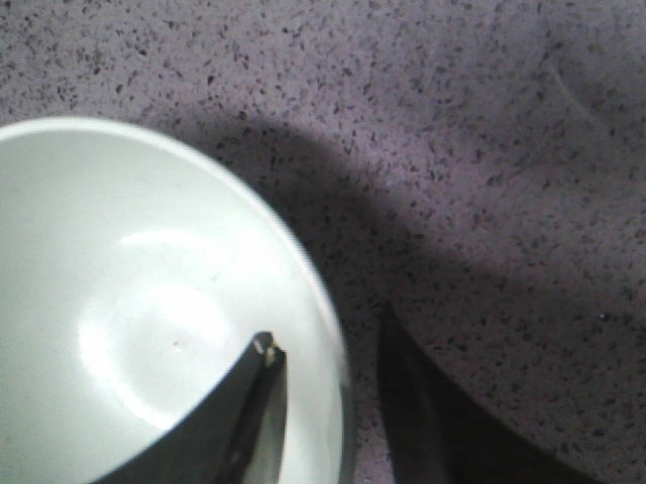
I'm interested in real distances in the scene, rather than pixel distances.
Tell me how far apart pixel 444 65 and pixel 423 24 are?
0.047 feet

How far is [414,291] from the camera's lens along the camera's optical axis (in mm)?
157

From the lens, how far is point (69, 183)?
0.441 ft

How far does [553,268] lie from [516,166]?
0.033m

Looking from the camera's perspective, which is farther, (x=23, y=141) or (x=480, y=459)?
(x=23, y=141)

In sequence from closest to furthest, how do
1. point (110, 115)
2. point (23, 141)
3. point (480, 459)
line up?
1. point (480, 459)
2. point (23, 141)
3. point (110, 115)

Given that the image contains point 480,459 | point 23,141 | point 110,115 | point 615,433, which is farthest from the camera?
point 110,115

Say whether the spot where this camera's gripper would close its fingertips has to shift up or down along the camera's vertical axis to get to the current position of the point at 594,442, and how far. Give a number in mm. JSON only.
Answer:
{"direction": "down", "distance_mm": 31}

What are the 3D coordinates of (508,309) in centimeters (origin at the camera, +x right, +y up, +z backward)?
(5.8, -2.4, -15.3)

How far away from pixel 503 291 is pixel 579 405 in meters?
0.040

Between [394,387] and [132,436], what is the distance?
0.116 metres

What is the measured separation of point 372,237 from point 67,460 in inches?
4.85

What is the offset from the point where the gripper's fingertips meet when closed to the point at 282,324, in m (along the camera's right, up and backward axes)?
(-0.014, 0.004, -0.033)

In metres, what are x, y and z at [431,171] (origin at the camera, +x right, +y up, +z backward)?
(0.035, 0.018, -0.156)

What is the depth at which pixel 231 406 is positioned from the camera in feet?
0.266

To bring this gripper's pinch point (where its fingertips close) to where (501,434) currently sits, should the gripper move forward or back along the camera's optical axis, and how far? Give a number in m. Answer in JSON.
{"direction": "back", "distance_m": 0.046}

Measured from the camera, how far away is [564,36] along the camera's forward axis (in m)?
0.148

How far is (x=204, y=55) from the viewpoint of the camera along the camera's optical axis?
6.59 inches

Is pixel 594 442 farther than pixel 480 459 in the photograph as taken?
Yes

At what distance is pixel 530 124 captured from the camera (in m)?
0.150

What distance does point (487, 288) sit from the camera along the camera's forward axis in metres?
0.154

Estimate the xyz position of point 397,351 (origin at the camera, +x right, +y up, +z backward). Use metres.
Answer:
(0.015, -0.024, -0.097)

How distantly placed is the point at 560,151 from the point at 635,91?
0.086ft

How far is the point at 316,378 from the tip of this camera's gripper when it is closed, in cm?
1.8

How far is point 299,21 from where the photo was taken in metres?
0.162

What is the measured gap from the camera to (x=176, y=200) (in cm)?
14.0

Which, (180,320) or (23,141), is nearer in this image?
(23,141)
